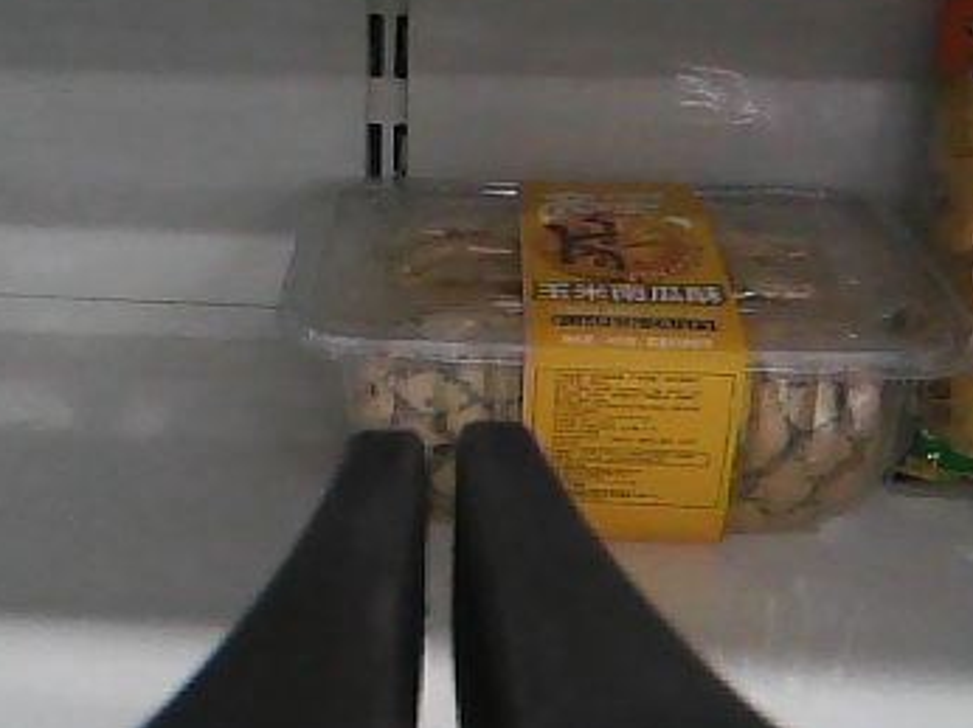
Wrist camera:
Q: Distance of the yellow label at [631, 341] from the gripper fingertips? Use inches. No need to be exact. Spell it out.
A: thirteen inches
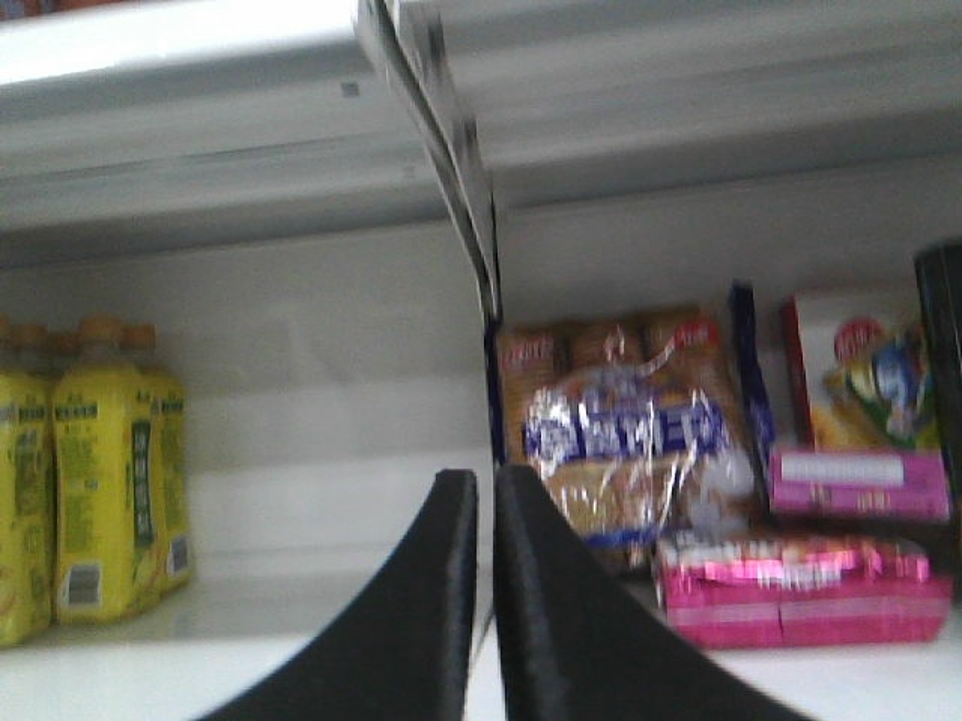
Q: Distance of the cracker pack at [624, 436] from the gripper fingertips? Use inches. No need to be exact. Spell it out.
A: sixteen inches
